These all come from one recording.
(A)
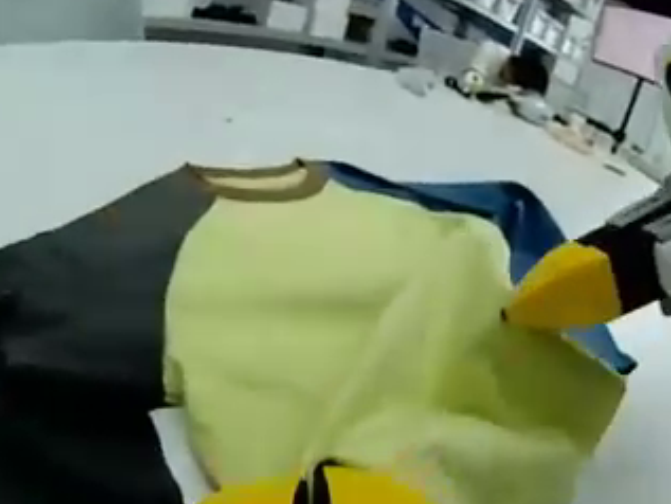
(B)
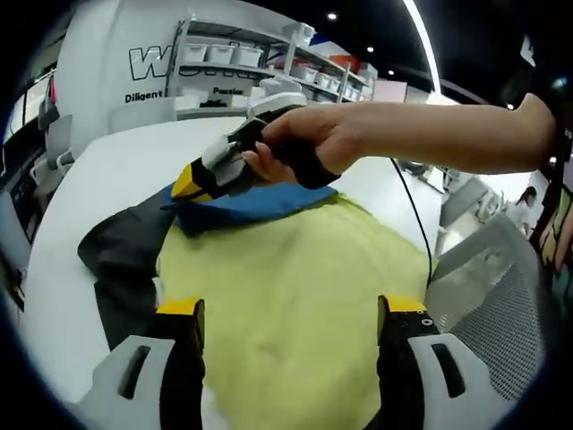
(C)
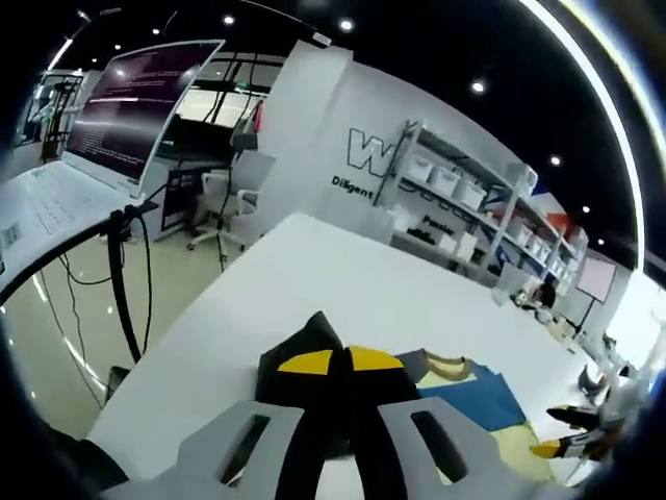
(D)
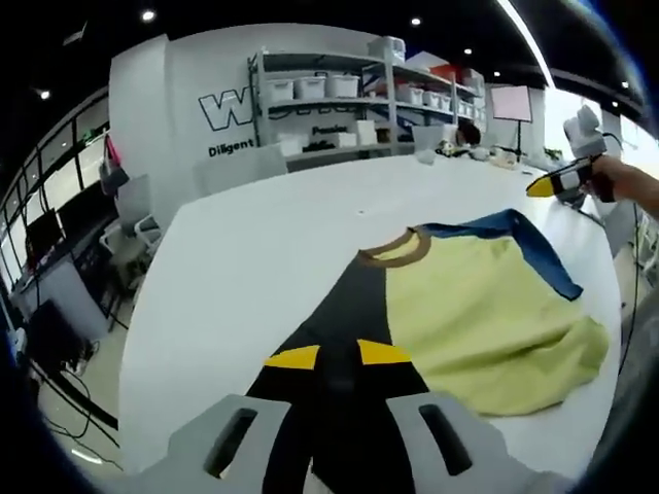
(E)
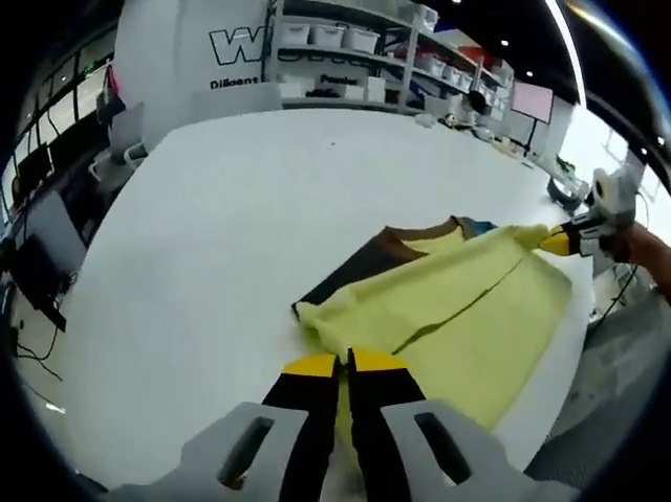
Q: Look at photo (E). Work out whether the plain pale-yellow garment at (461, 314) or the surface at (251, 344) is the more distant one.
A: plain pale-yellow garment at (461, 314)
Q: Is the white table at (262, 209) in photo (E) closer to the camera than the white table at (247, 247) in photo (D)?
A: Yes
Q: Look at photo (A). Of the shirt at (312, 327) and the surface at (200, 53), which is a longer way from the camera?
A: surface at (200, 53)
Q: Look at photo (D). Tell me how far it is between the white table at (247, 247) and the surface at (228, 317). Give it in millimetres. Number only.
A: 169
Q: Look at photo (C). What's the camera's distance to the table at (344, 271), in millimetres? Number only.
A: 604
